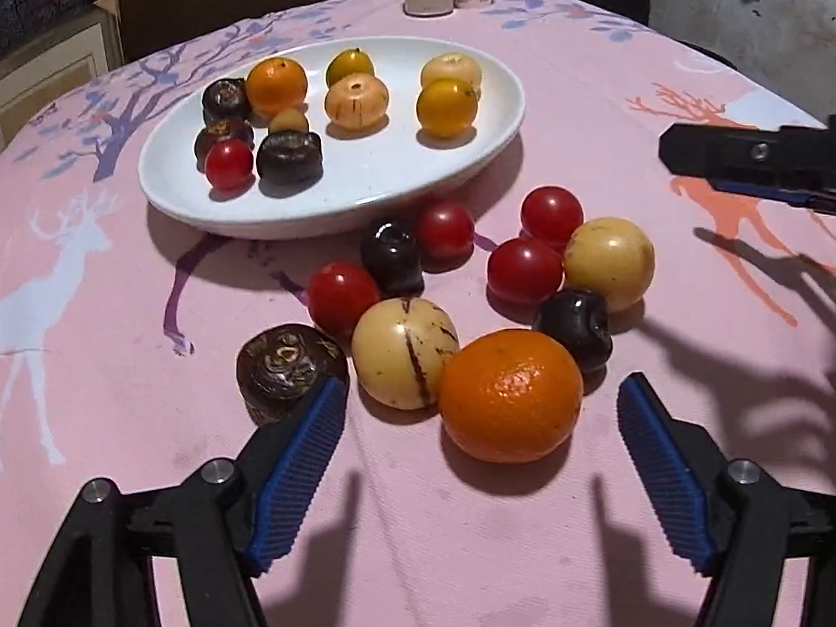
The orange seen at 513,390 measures 1.7 in across.
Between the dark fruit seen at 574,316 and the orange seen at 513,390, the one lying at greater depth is the dark fruit.
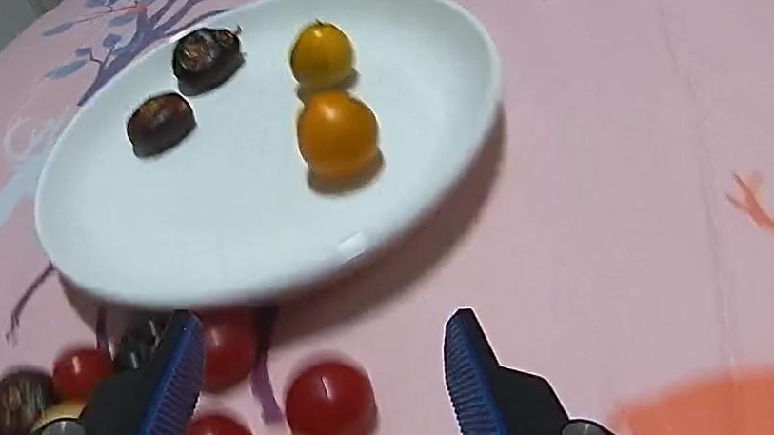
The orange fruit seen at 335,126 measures 1.4 in across.
